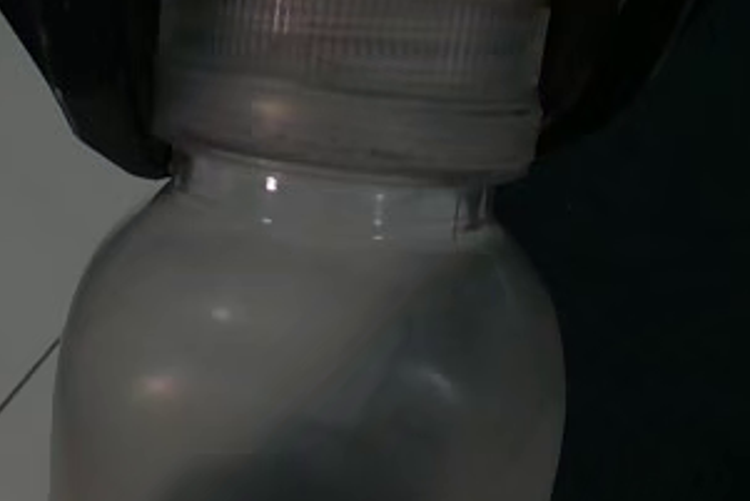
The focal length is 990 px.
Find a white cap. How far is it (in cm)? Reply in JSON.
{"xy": [320, 56], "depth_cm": 7.8}
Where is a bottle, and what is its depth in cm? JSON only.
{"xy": [355, 292], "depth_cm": 8.6}
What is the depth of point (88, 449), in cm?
9.8
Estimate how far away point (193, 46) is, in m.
0.082
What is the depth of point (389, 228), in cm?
8.5
